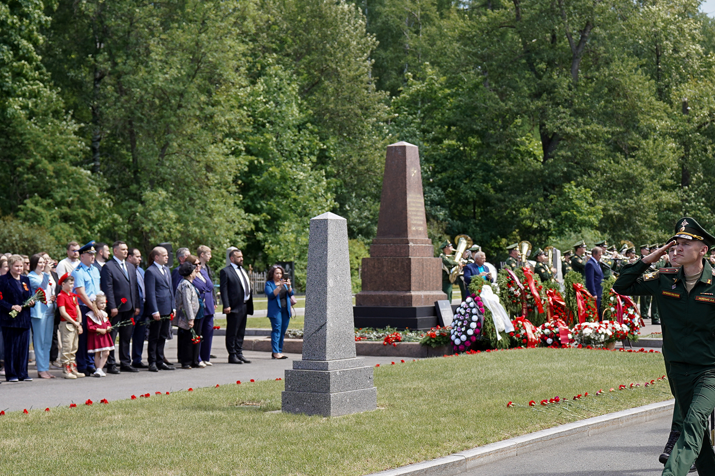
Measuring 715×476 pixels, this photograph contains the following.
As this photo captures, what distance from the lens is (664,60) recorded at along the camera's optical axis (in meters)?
49.3

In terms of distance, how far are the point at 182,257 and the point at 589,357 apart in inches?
271

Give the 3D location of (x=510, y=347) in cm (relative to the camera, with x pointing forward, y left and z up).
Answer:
(1943, -278, -199)

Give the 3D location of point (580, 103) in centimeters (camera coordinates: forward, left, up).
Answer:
(4457, -922, 557)

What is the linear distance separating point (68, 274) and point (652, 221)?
107 ft

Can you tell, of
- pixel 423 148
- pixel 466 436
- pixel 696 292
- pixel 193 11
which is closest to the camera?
pixel 696 292

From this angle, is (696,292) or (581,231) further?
(581,231)

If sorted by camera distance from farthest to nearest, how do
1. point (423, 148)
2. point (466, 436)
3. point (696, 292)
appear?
1. point (423, 148)
2. point (466, 436)
3. point (696, 292)

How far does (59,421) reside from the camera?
35.3 ft

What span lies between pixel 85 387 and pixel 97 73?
28.0 meters

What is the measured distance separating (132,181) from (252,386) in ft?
93.8

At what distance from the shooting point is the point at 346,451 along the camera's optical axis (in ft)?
29.3

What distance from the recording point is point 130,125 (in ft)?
132

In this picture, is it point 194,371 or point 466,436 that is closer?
point 466,436

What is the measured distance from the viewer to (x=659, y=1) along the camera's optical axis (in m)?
44.2

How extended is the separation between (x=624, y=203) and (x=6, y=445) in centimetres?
3708

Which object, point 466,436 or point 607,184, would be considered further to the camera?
point 607,184

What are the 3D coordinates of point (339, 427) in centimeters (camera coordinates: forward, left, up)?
(1019, 17, -179)

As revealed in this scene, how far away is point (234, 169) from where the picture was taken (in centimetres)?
4151

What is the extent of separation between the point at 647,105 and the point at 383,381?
110ft

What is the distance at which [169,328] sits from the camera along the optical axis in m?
19.4

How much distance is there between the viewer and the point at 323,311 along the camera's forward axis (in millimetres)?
11294

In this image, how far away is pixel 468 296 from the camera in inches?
846
